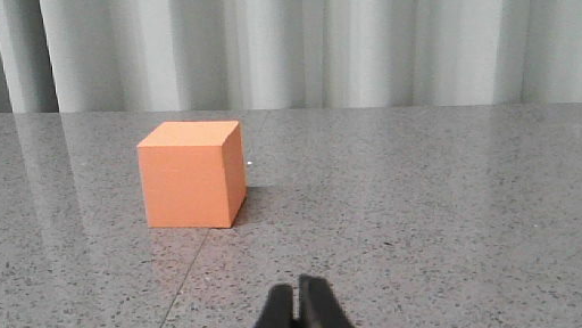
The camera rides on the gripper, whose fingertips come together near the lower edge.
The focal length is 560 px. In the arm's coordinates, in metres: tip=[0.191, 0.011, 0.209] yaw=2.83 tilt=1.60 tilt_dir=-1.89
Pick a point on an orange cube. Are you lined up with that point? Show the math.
Orange cube: pixel (191, 160)
Going straight down, the gripper lands: below the image
Gap right in the image ≈ -0.074 m
Gap up in the image ≈ 0.265 m
Image right, in the arm's axes = (cos(yaw), sin(yaw)) = (cos(2.83), sin(2.83)) = (-0.952, 0.307)
Image up, in the arm's axes = (-sin(yaw), cos(yaw)) = (-0.307, -0.952)
Move = gap right × image right + gap up × image up = -0.074 × (-0.952, 0.307) + 0.265 × (-0.307, -0.952) = (-0.011, -0.275) m
Target = tip + move = (0.191, 0.011) + (-0.011, -0.275) = (0.180, -0.264) m
Length of the move = √((-0.011)² + (-0.275)²) = 0.275 m
Lined up (within 0.02 m)? 0.275 ≥ 0.02, so no
